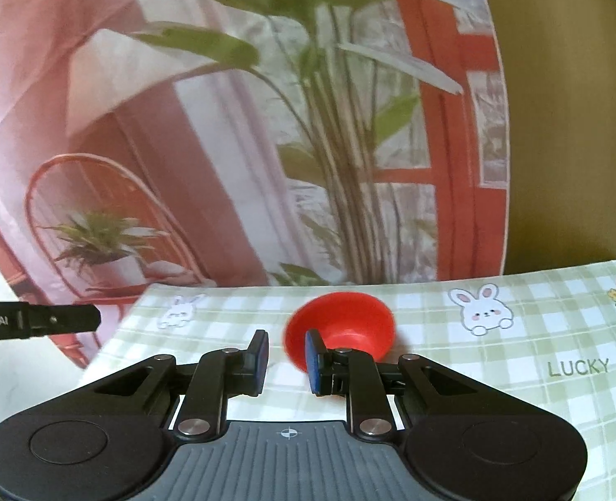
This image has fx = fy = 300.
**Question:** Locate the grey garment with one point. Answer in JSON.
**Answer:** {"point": null}

**Question:** Give a pixel on the bowl, and its distance along the optical axis in cm. Answer in JSON.
**Answer:** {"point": [341, 322], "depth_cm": 36.6}

**Question:** Need depth of the spot at pixel [219, 357] from the camera. (Unit: cm) Answer in JSON.
**Answer:** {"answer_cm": 8.5}

